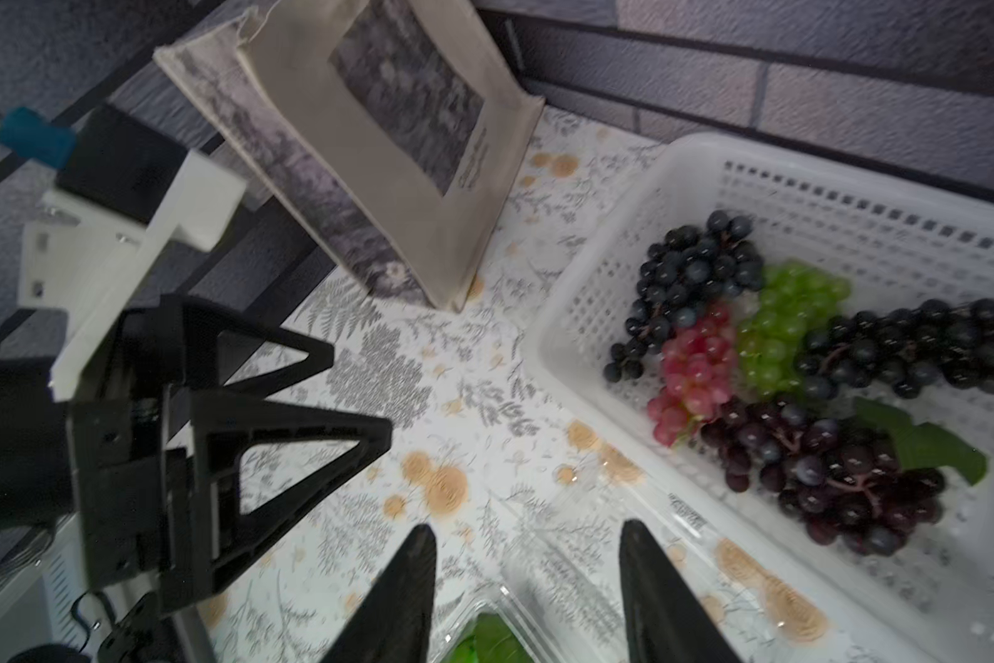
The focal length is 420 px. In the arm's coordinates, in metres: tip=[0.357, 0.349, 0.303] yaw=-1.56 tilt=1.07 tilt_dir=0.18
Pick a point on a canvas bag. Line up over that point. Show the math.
Canvas bag: pixel (371, 187)
Spot straight below the gripper: (630, 586)
Offset right in the picture ≈ -0.189 m
Offset up in the picture ≈ 0.294 m
Picture right, in the arm's axes = (cos(yaw), sin(yaw)) = (cos(-1.56), sin(-1.56)) = (0.011, -1.000)
Picture up, in the arm's axes = (-sin(yaw), cos(yaw)) = (1.000, 0.011)
Move = offset right × picture right + offset up × picture up = -0.189 × (0.011, -1.000) + 0.294 × (1.000, 0.011) = (0.292, 0.192) m
New position = tip + move = (0.357, 0.349) + (0.292, 0.192) = (0.649, 0.541) m
Distance to move = √(0.292² + 0.192²) = 0.349 m
Lined up before moving (within 0.02 m)? 0.349 ≥ 0.02, so no
